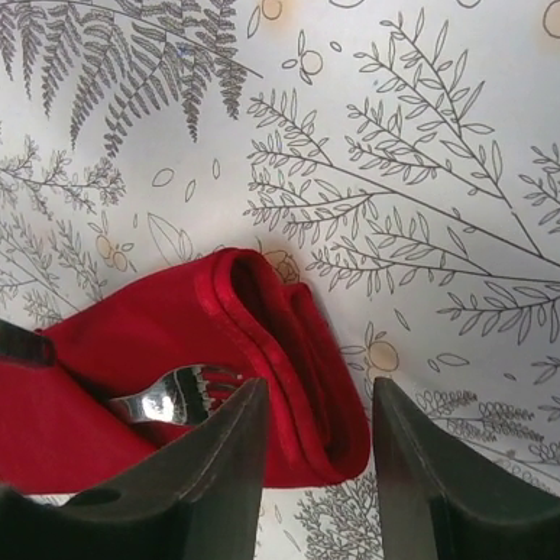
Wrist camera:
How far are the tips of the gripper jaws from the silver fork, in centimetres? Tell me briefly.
Approximately 8.4 cm.
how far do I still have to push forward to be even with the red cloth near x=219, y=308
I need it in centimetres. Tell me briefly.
Roughly 2.3 cm ahead of the tips.
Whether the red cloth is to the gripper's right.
No
